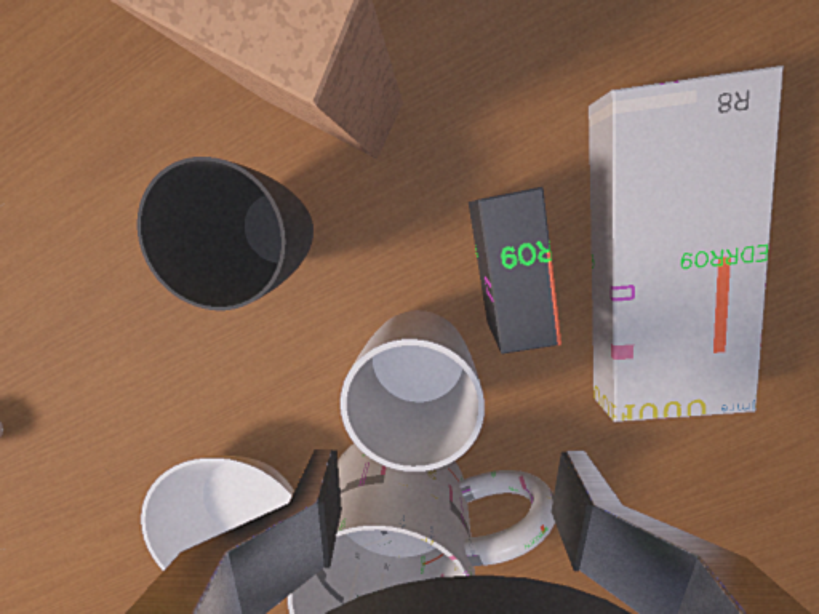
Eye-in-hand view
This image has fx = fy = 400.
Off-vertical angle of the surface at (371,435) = 1°
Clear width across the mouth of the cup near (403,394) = 4.8 centimetres
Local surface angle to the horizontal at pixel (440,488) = 90°
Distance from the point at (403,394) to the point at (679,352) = 12.0 centimetres
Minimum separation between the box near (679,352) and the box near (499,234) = 2.7 centimetres
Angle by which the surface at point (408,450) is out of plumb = 1°
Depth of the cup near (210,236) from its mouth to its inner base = 5.6 centimetres
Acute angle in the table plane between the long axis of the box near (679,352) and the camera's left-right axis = 83°
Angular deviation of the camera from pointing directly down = 14°
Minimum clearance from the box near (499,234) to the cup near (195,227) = 6.3 centimetres
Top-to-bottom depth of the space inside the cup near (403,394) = 4.9 centimetres
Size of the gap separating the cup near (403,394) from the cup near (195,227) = 3.9 centimetres
